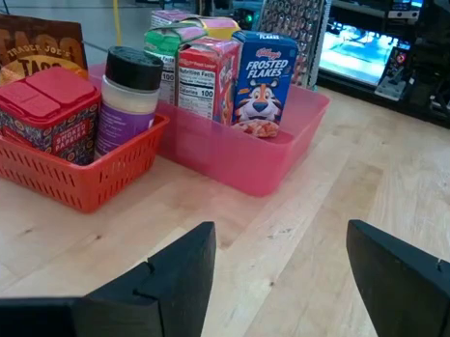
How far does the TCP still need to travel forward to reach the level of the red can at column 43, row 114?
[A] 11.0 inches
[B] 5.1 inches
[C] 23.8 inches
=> [B] 5.1 inches
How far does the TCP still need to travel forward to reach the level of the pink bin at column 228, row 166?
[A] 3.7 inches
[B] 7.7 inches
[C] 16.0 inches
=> [B] 7.7 inches
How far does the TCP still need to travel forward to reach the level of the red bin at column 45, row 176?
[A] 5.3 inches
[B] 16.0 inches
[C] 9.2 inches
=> [A] 5.3 inches
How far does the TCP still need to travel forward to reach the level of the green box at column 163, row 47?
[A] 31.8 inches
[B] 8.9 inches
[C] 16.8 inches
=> [B] 8.9 inches
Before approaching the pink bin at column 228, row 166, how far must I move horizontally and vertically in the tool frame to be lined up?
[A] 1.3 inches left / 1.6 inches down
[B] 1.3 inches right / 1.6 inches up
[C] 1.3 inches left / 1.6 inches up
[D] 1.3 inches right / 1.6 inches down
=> [A] 1.3 inches left / 1.6 inches down
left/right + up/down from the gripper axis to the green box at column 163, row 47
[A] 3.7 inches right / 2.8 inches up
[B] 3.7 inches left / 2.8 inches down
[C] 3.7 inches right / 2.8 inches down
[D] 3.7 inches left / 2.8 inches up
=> [D] 3.7 inches left / 2.8 inches up
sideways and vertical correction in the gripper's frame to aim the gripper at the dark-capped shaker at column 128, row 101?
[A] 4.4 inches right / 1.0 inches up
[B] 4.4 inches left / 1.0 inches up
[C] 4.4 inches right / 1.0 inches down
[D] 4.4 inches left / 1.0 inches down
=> [B] 4.4 inches left / 1.0 inches up
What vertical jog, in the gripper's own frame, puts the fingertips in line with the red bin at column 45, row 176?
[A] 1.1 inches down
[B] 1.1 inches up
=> [A] 1.1 inches down
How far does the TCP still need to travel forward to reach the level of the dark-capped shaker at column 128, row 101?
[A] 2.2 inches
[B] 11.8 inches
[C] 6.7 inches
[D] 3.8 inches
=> [C] 6.7 inches
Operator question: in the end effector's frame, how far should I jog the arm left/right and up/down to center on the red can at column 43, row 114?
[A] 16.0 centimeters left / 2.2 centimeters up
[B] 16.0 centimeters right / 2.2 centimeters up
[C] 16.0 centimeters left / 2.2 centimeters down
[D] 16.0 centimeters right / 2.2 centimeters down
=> [A] 16.0 centimeters left / 2.2 centimeters up
